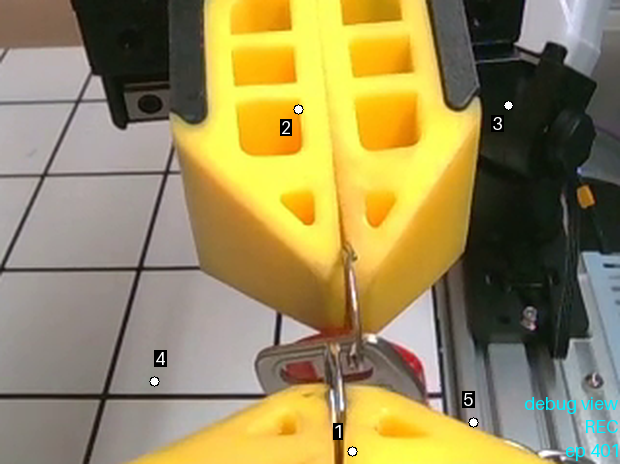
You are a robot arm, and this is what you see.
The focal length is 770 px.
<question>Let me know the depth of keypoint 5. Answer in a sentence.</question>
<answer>The distance from the camera to keypoint 5 is 0.439 m.</answer>
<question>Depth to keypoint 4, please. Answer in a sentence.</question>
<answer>In camera coordinates, keypoint 4 has a depth of 0.474 m.</answer>
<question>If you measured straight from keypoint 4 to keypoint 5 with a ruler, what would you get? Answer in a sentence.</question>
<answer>Taking depth into account, keypoint 4 and keypoint 5 are 0.188 m apart.</answer>
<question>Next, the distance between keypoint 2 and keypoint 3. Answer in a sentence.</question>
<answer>Measured in 3D, the distance from keypoint 2 to keypoint 3 is 0.328 m.</answer>
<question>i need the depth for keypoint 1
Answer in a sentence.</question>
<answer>Keypoint 1 has a depth from the camera of 0.077 m.</answer>
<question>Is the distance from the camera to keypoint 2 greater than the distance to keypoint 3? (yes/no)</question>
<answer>No</answer>
